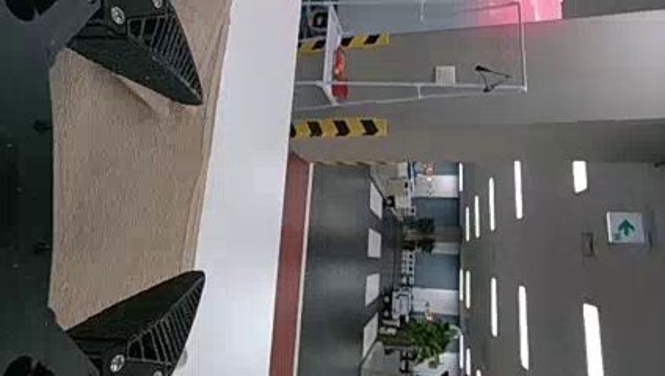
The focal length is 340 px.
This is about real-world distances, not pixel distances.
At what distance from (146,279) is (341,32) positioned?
7.311ft

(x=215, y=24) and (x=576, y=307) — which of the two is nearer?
(x=215, y=24)

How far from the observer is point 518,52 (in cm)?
207.8

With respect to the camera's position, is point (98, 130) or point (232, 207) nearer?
point (98, 130)

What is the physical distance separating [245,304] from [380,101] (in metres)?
1.85

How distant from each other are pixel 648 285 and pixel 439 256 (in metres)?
10.99

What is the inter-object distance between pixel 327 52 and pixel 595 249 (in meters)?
3.24

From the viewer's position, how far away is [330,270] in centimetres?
400.6

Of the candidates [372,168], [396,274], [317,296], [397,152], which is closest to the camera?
[397,152]

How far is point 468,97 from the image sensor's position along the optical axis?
208.8cm

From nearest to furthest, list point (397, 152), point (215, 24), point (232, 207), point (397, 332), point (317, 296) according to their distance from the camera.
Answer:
point (215, 24), point (232, 207), point (397, 152), point (317, 296), point (397, 332)

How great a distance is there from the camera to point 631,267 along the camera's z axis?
274.4 cm

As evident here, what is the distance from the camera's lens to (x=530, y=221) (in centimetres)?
534.1

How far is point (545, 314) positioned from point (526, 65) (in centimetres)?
397.2

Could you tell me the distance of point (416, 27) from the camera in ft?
7.48

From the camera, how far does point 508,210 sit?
6.70 meters

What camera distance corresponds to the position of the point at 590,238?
11.008 ft

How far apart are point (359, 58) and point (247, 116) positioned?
204.3cm

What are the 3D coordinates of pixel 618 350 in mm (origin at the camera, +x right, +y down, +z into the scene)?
(2406, 1403, 2893)

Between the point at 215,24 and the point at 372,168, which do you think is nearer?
the point at 215,24

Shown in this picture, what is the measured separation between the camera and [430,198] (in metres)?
12.83

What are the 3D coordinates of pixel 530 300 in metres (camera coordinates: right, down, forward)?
(2.999, 1.763, 5.243)

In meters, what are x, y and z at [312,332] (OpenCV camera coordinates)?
(-0.251, 1.486, 3.441)
